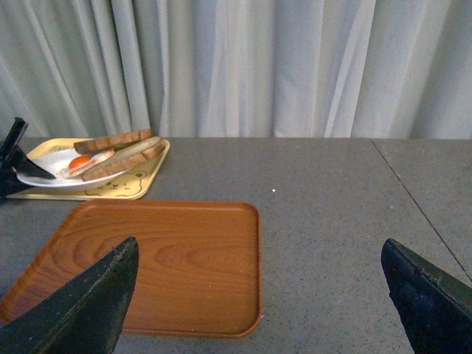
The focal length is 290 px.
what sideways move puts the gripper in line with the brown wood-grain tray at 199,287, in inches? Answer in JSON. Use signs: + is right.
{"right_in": -2.1}
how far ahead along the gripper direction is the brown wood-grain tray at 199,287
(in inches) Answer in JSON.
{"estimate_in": 6.7}
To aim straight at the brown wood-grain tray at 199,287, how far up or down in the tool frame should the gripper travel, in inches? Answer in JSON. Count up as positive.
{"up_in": -8.9}
